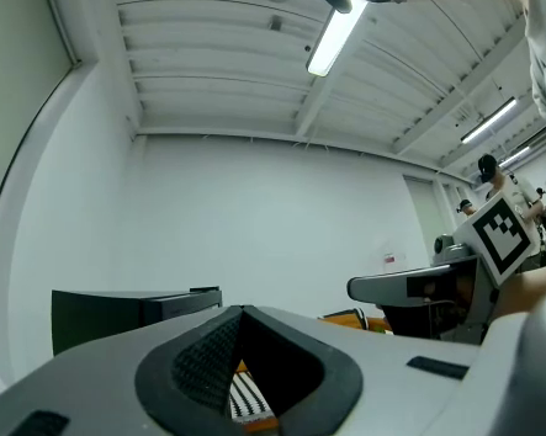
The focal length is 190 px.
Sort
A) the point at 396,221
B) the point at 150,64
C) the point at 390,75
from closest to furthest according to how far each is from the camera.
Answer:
the point at 150,64, the point at 390,75, the point at 396,221

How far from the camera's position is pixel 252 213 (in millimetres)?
1871

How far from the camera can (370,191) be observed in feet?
8.264

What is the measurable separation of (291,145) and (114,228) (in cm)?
224.5

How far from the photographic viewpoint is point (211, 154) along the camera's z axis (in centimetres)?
195.5

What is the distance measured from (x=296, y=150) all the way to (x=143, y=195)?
74.79 inches

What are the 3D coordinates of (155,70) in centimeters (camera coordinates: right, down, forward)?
(-106.6, -143.9, 125.8)

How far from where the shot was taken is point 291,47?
134.4cm

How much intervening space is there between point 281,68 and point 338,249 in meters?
1.978

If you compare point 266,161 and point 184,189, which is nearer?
point 184,189

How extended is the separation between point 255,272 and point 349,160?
2.072 meters

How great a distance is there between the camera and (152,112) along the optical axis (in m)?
1.680

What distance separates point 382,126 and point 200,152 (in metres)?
2.608

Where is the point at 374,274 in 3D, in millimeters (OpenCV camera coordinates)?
(1204, 655, 2080)

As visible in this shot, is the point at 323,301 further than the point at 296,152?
No

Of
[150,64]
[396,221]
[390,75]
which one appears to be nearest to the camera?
[150,64]

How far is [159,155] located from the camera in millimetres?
1751

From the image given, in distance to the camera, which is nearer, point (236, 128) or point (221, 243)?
point (221, 243)

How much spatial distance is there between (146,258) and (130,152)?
3.918ft

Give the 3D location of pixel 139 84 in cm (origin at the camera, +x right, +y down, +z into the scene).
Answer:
(-129.9, -138.7, 132.1)

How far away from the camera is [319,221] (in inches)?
82.37

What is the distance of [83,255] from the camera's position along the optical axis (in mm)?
826

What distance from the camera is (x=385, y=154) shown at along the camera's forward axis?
281.7 cm
